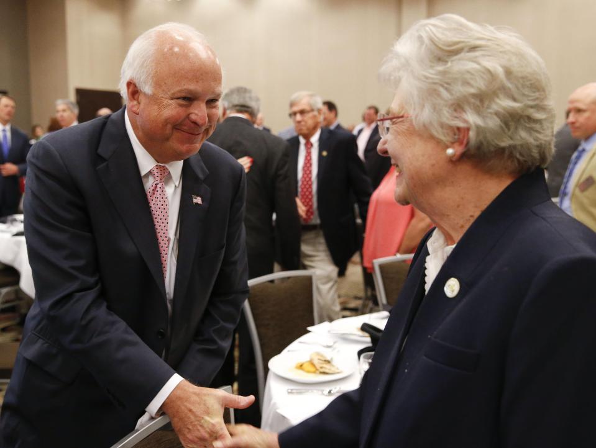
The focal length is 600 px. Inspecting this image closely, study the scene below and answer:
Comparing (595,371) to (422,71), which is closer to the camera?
(595,371)

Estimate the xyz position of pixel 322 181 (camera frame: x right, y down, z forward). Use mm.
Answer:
(193, -338, 4742)

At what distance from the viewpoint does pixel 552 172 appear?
6.21 m

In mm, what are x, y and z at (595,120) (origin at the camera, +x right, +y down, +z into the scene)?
(2366, -824, 4754)

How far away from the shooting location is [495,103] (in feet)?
3.34

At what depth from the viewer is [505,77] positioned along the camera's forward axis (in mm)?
1010

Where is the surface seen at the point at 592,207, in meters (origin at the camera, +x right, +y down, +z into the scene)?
(1.76, -0.10, 3.57)

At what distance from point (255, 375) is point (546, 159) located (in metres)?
2.46

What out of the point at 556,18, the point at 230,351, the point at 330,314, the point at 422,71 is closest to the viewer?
the point at 422,71

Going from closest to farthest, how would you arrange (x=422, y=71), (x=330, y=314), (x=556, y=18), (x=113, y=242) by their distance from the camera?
(x=422, y=71), (x=113, y=242), (x=330, y=314), (x=556, y=18)

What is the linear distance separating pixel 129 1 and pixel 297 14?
3801mm

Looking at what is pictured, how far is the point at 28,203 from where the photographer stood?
165 cm

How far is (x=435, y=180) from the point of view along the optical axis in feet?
3.68

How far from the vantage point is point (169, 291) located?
71.7 inches

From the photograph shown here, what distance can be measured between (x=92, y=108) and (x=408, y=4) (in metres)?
6.73

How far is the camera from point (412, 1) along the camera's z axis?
37.6ft

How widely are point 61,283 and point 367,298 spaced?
3952 millimetres

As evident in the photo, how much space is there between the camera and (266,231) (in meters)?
3.95

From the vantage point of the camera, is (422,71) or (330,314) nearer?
(422,71)

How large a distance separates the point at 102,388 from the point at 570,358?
4.43 feet

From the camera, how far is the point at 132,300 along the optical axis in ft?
5.63

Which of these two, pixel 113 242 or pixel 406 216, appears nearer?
pixel 113 242

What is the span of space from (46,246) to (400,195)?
38.3 inches
